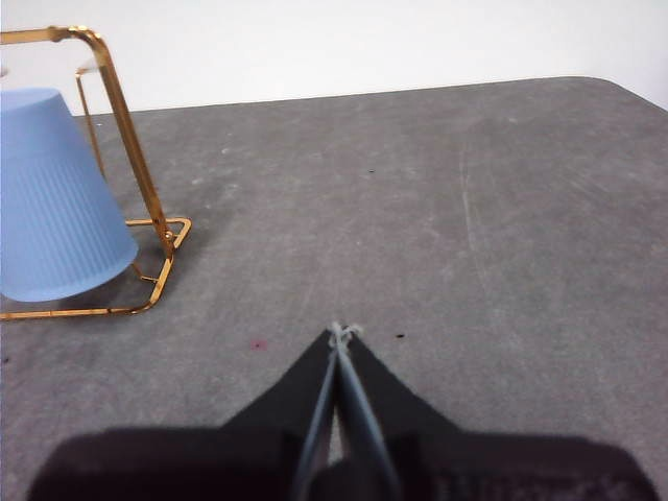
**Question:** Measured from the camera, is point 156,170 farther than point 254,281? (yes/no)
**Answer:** Yes

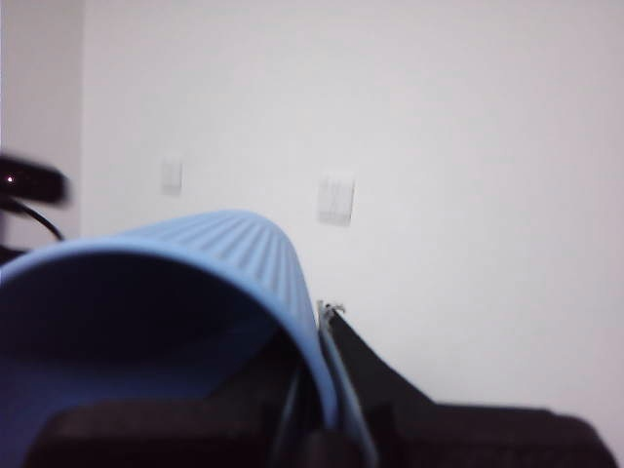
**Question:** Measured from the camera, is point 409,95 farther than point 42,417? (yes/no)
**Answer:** Yes

